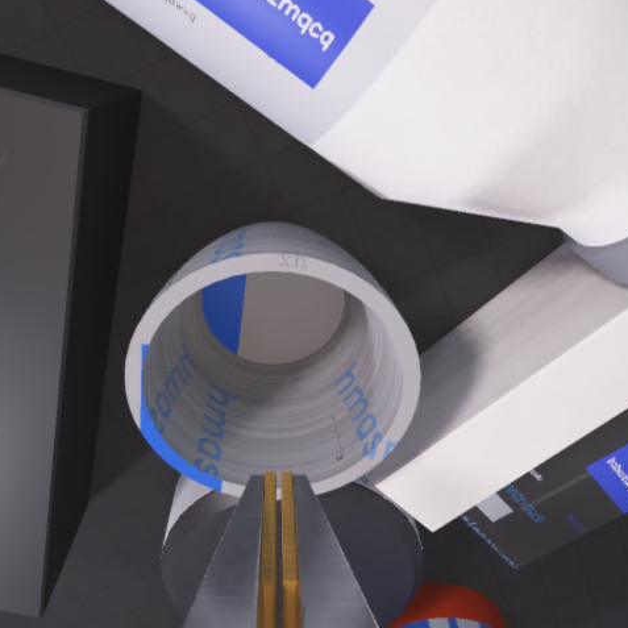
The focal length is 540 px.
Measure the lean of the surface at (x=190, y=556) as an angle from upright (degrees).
90°
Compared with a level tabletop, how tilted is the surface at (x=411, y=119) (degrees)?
32°
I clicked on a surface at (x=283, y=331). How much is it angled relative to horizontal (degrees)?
0°
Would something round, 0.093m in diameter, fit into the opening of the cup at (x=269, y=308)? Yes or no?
no
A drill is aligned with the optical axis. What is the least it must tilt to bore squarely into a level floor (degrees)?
27°
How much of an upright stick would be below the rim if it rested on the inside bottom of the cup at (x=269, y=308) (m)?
0.045m
